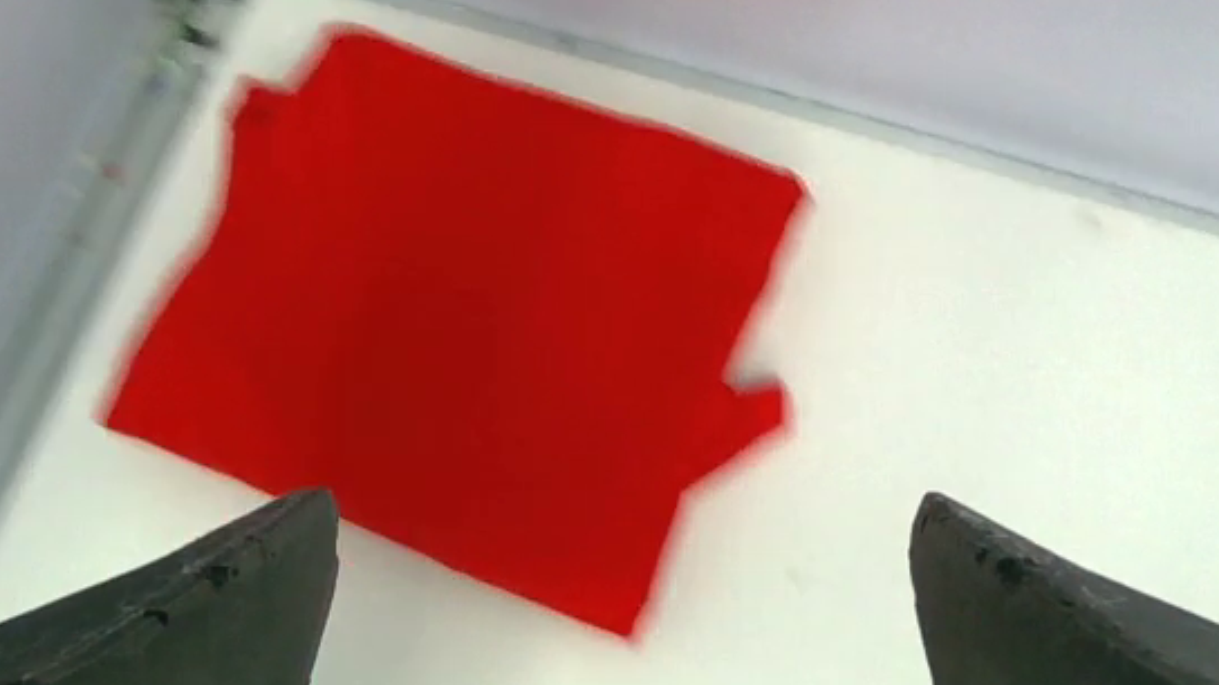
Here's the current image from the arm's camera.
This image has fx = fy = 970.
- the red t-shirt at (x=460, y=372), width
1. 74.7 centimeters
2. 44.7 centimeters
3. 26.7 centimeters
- 3. 26.7 centimeters
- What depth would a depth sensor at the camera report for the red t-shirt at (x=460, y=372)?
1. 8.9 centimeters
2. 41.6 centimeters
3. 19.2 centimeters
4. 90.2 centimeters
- 2. 41.6 centimeters
